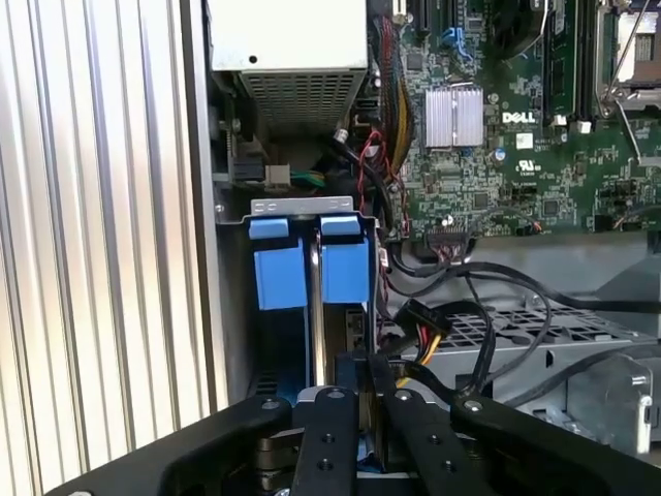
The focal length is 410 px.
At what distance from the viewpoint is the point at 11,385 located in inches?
13.16

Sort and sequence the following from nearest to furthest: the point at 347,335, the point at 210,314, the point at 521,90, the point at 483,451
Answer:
the point at 483,451, the point at 210,314, the point at 347,335, the point at 521,90

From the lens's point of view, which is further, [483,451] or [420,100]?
[420,100]

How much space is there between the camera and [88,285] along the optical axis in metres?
0.33

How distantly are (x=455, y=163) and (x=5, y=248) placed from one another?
0.36 m

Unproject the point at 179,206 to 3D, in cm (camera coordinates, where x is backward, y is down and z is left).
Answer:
(-32.7, -3.8, 12.2)

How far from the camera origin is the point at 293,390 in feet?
0.82

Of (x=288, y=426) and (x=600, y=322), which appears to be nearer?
(x=288, y=426)

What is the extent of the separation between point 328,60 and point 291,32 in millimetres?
18

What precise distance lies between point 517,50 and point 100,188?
32.2 centimetres

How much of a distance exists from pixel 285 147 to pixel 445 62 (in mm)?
137

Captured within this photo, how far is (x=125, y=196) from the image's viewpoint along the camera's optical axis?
32.3cm

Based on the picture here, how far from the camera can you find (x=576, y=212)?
32.8 centimetres

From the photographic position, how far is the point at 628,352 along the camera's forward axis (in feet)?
0.73

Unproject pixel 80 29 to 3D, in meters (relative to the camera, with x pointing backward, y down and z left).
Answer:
(-0.306, -0.170, 0.191)

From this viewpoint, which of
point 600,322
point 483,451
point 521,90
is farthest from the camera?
point 521,90

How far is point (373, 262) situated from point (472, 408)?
0.296ft

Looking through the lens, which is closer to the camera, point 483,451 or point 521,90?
point 483,451

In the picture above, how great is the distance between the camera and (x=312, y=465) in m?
0.08

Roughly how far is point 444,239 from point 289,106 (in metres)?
0.16

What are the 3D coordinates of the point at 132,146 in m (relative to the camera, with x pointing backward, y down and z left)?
(-0.319, -0.084, 0.156)

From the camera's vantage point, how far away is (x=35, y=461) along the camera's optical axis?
0.34 metres

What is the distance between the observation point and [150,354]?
1.112ft
